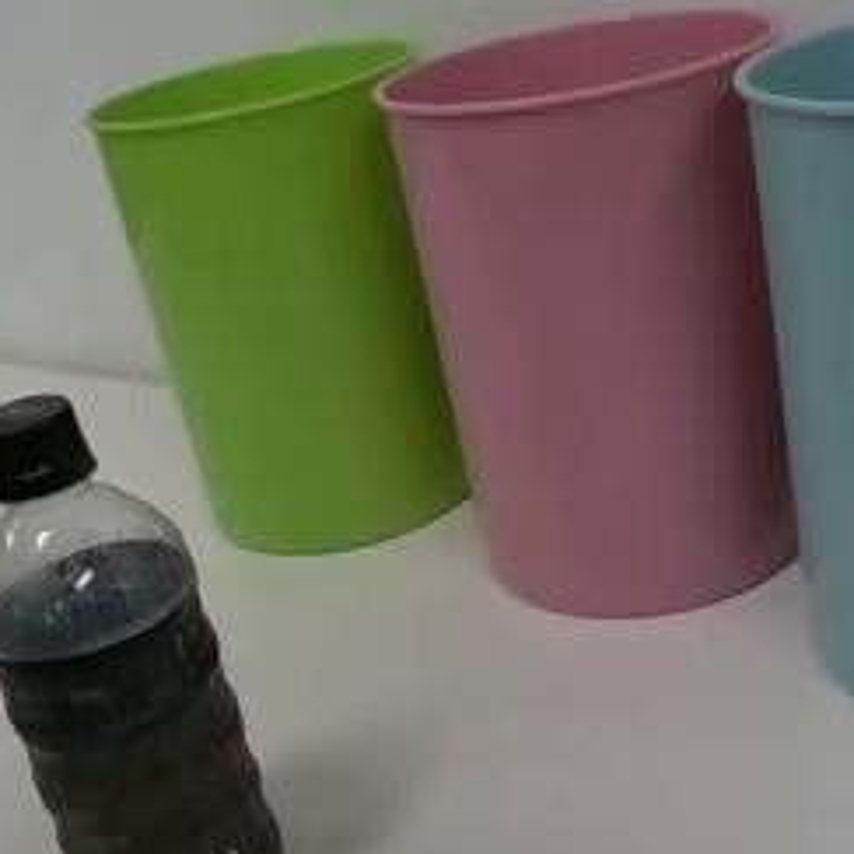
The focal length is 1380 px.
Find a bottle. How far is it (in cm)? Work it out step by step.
Position in the image: (96, 635)
Opposite edges: (8, 707), (214, 638)
Size in pixels = √((214 − 8)² + (707 − 638)²) = 217 px
Real size ≈ 6.5 cm
Distance = focal length × real size / size in pixels = 1380 × 6.5 / 217 = 41.3 cm
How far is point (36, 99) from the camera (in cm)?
90.1
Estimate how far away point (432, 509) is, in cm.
69.9
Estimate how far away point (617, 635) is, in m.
0.58
